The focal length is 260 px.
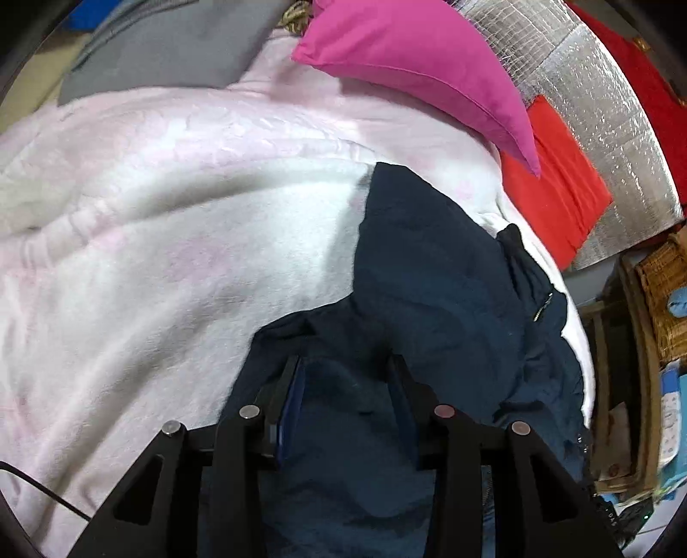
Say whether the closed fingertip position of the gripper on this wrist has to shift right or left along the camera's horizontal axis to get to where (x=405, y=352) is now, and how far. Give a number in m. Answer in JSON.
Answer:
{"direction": "right", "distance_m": 0.034}

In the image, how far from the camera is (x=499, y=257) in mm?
263

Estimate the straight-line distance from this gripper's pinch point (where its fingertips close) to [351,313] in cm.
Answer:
2.7

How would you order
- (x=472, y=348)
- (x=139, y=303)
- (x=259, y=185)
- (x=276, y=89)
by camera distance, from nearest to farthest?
(x=139, y=303) → (x=472, y=348) → (x=259, y=185) → (x=276, y=89)

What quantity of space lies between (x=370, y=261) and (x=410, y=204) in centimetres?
6.4

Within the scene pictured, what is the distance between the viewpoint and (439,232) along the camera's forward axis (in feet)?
0.600

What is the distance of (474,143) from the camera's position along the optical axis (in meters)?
0.305

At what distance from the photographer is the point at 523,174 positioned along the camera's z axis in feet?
1.515

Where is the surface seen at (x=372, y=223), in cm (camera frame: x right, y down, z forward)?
(1.9, -4.6, 16.8)

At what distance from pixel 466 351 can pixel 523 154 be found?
33.5 cm

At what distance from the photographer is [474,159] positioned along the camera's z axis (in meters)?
0.311

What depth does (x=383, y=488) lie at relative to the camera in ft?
0.412

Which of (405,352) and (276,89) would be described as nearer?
(405,352)

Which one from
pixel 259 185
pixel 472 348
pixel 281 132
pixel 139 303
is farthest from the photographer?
pixel 281 132

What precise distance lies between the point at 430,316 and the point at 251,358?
0.332 ft

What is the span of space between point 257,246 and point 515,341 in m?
0.201

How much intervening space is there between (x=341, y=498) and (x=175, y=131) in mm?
296

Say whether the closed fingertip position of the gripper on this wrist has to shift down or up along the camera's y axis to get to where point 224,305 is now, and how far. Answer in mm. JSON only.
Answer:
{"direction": "up", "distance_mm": 28}

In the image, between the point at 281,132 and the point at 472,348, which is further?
the point at 281,132

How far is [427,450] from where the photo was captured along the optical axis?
64mm

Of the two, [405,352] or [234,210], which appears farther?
[234,210]

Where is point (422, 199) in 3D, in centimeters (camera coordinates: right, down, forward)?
(6.2, -7.3, 19.0)

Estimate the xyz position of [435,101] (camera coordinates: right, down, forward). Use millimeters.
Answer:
(110, -230, 239)

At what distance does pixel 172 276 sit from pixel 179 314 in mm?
23

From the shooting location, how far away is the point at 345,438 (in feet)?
0.421

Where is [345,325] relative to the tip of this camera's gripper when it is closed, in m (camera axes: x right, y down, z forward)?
(0.002, -0.018, 0.007)

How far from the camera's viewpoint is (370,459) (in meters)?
0.130
